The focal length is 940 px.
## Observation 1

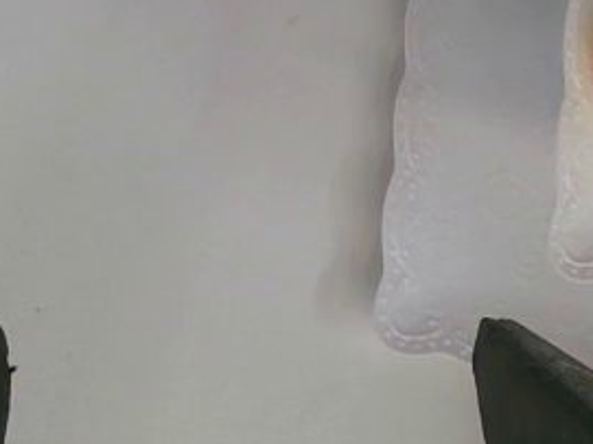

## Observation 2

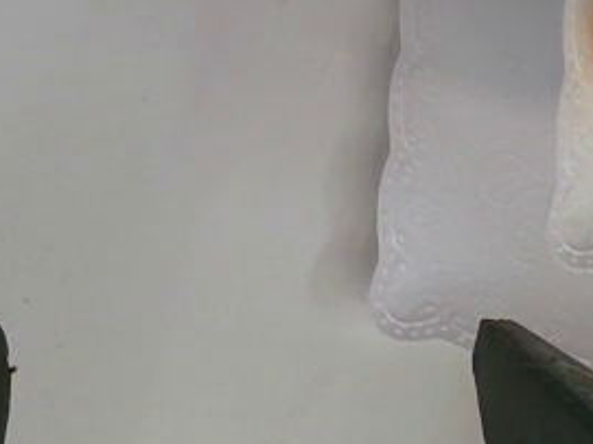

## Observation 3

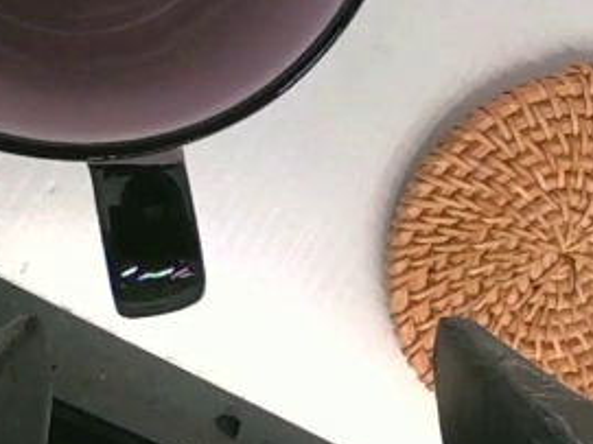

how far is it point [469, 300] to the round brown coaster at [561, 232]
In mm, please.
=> 30 mm
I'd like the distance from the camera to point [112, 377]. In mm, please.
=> 242 mm
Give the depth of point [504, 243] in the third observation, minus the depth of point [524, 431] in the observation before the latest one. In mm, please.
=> 123 mm
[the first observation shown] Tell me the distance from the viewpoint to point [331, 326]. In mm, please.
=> 469 mm
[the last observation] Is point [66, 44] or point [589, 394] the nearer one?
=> point [66, 44]
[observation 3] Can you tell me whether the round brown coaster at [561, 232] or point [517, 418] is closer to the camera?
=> point [517, 418]
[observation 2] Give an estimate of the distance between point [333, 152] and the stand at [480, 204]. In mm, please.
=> 81 mm
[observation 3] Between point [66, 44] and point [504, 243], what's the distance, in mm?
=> 121 mm
